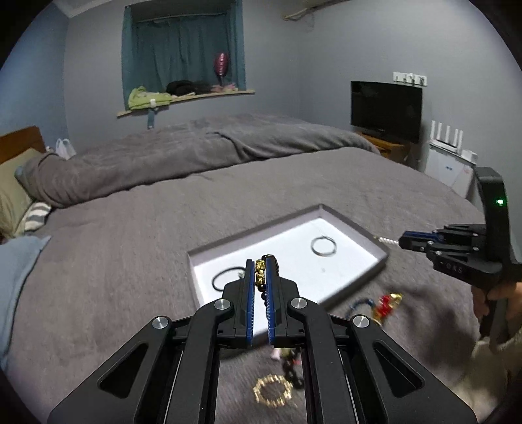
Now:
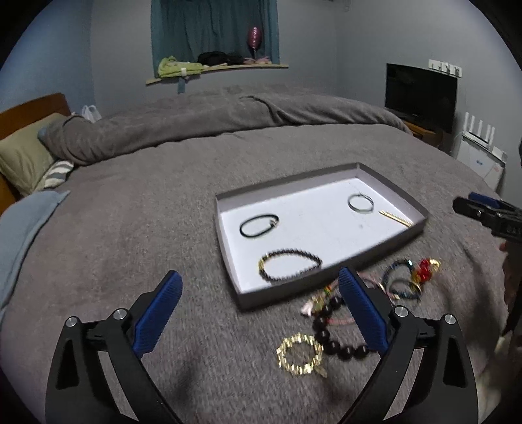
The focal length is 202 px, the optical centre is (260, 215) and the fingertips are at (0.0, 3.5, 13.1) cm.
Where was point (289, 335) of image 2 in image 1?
[262, 376]
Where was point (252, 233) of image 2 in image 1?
[223, 286]
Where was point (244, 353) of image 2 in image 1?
[227, 392]
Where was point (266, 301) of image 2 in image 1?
[240, 350]
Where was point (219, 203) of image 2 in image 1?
[191, 258]
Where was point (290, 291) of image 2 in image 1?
[259, 341]
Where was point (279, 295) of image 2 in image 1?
[251, 345]
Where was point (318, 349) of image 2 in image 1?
[287, 386]
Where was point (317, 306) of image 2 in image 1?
[284, 352]
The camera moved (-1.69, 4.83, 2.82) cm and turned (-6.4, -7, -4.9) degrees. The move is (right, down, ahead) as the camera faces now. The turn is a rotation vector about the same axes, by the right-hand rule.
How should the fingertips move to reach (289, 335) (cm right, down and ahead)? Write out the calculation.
Match in image 1: (262, 376)
Lens distortion: too large to triangulate
Depth by eye ~ 16.3 cm
Right of the camera ~ 2.6 cm
Down from the camera ~ 11.2 cm
From the fingertips = (right, down, depth) - fingertips = (2.6, 11.2, 16.3) - (0.0, 3.5, 13.1) = (2.6, 7.7, 3.2) cm
Between the fingers? no
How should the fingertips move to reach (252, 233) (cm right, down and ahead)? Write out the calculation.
Match in image 1: (223, 286)
Lens distortion: too large to triangulate
Depth by eye ~ 28.6 cm
Right of the camera ~ -1.3 cm
Down from the camera ~ 2.5 cm
From the fingertips = (right, down, depth) - fingertips = (-1.3, 2.5, 28.6) - (0.0, 3.5, 13.1) = (-1.3, -1.0, 15.5) cm
Between the fingers? no
